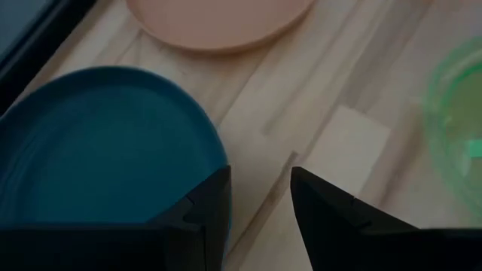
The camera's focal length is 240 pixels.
From the tips of the fingers, how far forward along the approach axis is the dark teal medium plate @ (98, 143) (inches)? Roughly is fine.
3 inches.
Test item: indicate whether the dark teal medium plate @ (98, 143) is located left or right of the gripper.
Left.
